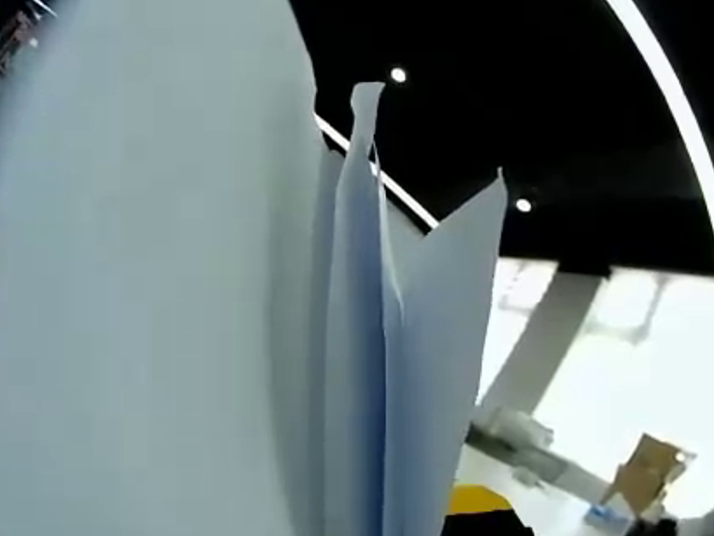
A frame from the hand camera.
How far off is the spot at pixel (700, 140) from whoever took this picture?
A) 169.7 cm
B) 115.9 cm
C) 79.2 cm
B)
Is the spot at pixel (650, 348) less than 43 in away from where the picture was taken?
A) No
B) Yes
A)
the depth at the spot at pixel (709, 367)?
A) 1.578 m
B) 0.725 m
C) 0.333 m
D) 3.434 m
A)
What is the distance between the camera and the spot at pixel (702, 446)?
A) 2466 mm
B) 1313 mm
B)
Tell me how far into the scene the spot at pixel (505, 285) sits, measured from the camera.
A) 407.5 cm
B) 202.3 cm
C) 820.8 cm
A)
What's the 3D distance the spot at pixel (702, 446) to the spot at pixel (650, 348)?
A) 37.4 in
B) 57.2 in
A)
